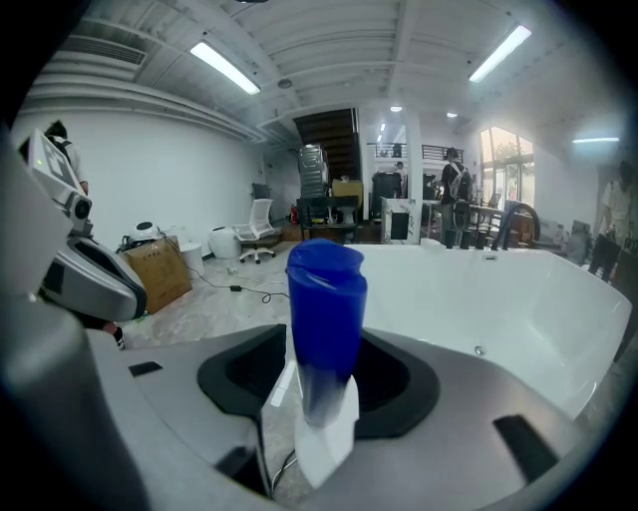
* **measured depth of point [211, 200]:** 2.48 meters
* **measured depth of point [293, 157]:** 5.12 meters
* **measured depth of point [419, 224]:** 2.38 meters
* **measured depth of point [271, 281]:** 1.62 meters
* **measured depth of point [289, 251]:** 2.64 meters
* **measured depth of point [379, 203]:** 2.78 meters
